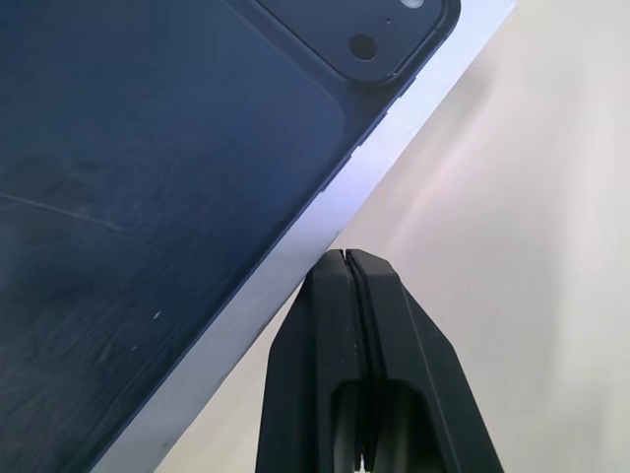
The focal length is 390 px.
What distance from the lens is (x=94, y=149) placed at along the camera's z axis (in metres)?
0.084

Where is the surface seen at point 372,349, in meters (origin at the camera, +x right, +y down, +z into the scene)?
(0.010, 0.018, 0.064)

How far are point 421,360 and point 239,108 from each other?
0.222ft

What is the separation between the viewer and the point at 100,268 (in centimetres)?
8.1

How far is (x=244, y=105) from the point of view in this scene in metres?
0.092

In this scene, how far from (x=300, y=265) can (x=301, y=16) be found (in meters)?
0.062

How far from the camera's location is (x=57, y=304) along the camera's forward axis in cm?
7.8

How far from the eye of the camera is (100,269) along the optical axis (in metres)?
0.081

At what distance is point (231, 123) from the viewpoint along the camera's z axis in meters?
0.091

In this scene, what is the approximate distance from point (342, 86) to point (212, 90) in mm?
32

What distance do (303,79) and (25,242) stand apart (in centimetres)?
7.2

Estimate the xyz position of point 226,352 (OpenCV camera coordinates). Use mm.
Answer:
(-17, 23, 78)

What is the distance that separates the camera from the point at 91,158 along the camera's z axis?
3.28 inches

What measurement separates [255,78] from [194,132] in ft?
0.065

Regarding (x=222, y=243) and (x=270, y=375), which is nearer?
(x=270, y=375)

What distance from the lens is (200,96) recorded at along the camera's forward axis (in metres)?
0.090

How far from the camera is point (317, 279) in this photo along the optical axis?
0.250 ft

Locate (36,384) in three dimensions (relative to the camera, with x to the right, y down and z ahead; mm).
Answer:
(-54, 29, 76)

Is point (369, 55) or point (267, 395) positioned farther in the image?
point (369, 55)

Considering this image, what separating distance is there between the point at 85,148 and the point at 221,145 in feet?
0.095
